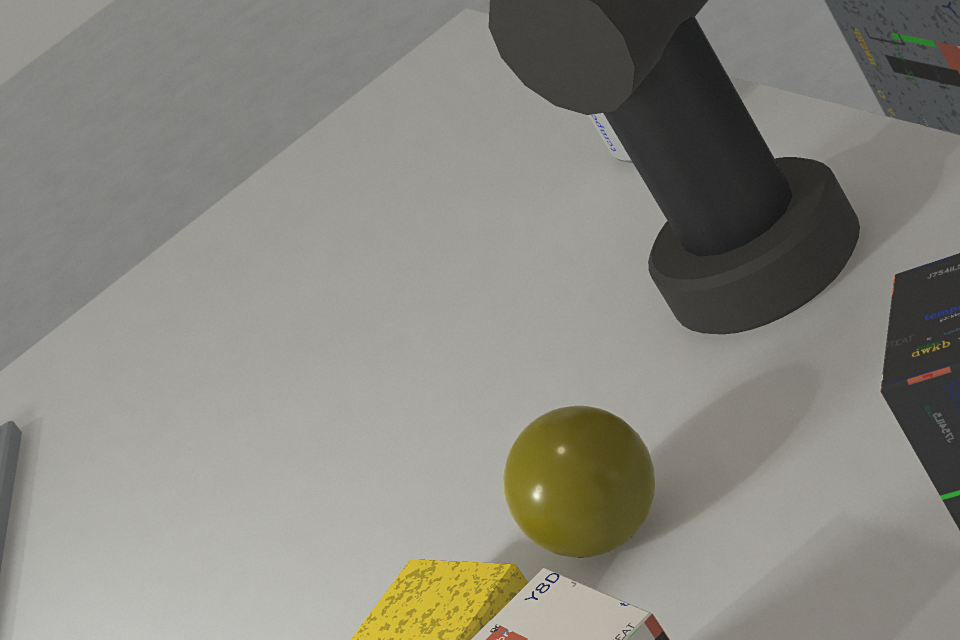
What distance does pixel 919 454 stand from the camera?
0.70m

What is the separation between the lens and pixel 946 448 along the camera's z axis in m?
0.69

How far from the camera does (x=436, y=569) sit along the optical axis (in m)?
1.01

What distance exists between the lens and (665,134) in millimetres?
1059

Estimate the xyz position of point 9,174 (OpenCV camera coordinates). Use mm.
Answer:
(-978, -303, 4734)

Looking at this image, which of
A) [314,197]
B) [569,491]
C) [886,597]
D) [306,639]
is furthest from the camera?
[314,197]

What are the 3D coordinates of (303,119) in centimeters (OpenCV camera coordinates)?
(-31.6, -35.9, 407.8)

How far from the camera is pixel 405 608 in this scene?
1001 mm

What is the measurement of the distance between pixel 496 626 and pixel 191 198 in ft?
10.63

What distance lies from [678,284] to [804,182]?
0.08m

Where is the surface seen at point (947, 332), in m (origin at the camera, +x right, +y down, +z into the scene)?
(0.142, 0.004, 0.691)

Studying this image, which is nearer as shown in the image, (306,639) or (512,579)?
(512,579)

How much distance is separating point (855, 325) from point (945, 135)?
14.7cm

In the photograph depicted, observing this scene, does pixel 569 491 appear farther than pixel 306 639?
No

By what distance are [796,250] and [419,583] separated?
23.9 cm

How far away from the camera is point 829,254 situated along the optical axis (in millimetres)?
1081

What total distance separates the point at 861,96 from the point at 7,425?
182.1cm

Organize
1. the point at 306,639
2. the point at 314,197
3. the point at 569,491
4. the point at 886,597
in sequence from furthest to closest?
the point at 314,197 → the point at 306,639 → the point at 569,491 → the point at 886,597

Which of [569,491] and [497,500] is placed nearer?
[569,491]

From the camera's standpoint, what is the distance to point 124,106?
184.67 inches

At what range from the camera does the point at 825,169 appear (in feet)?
3.64

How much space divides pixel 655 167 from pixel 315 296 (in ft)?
1.21

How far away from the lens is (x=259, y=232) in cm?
151.7
